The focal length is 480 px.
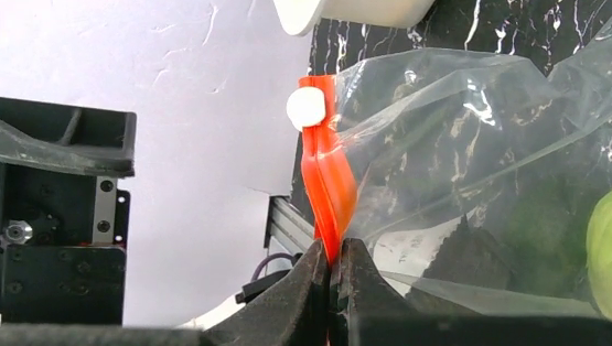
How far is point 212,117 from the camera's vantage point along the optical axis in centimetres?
76.4

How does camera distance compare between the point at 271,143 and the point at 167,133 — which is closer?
the point at 167,133

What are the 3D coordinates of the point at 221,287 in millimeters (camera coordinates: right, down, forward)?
(-145, 199, 846)

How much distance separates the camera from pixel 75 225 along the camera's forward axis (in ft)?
0.754

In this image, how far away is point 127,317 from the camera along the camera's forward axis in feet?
2.588

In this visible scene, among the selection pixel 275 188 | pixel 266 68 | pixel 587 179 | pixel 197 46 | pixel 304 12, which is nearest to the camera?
pixel 587 179

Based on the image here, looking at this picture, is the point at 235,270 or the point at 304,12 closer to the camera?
the point at 304,12

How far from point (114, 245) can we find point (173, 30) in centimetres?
53.9

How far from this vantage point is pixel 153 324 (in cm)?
81.1

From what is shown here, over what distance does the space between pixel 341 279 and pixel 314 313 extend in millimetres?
17

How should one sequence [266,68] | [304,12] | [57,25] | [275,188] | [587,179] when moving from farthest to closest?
[275,188]
[266,68]
[57,25]
[304,12]
[587,179]

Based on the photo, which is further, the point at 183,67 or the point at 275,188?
the point at 275,188

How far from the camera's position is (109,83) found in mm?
695

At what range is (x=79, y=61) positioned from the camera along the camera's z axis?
67.4 centimetres

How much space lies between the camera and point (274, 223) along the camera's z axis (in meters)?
0.853

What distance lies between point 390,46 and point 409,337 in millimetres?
555

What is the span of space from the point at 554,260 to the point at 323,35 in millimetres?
521

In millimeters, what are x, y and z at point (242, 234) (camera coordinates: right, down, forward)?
(-108, 106, 839)

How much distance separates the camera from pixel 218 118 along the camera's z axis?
0.769m

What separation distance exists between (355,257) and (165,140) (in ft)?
2.173

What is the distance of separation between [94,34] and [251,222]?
1.206ft

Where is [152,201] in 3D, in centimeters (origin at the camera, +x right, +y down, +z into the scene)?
(-23.2, 4.4, 76.0)

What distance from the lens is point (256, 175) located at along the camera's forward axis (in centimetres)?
82.0
